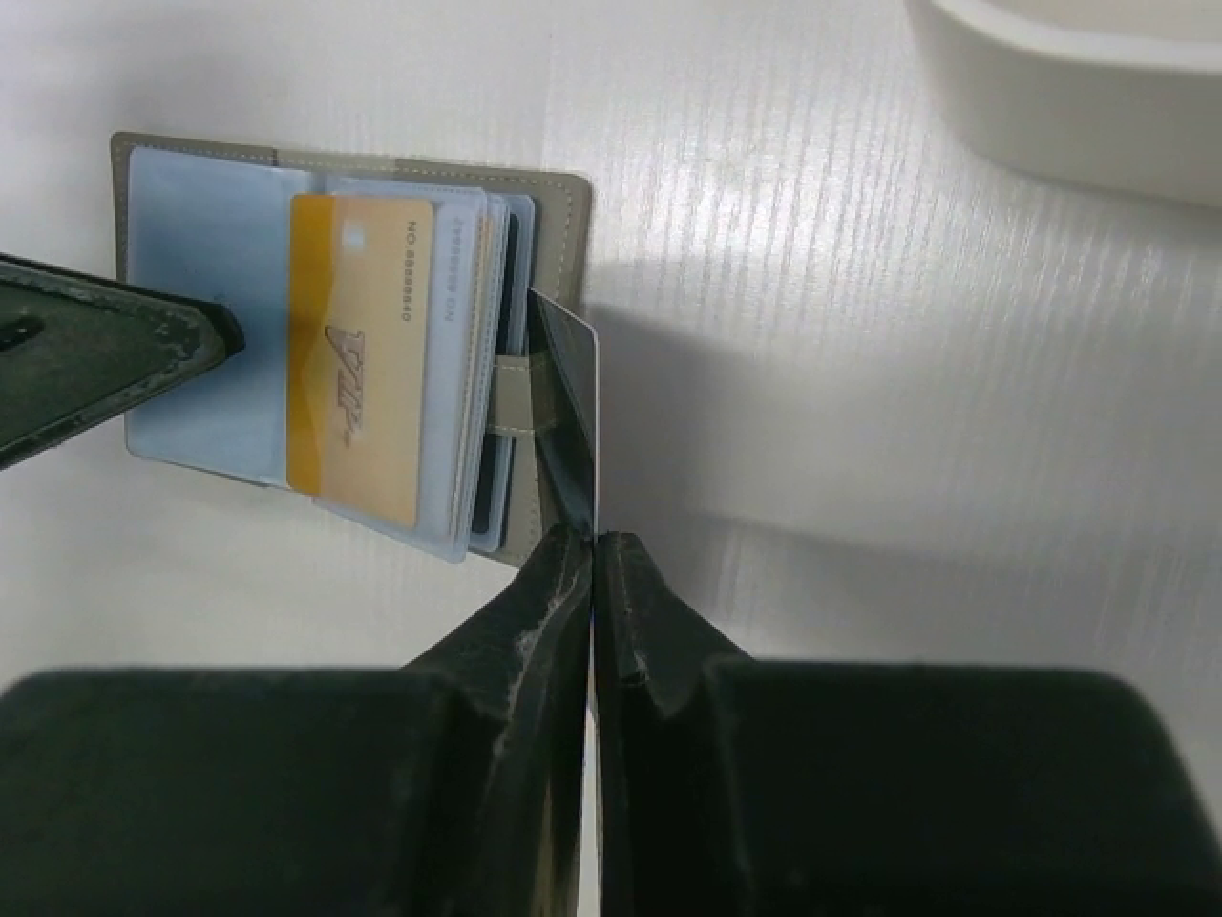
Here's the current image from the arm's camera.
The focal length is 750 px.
- the gold card at (358, 249) long side: 8.5 cm
- distance from camera to the gold card at (358, 249): 20.2 cm
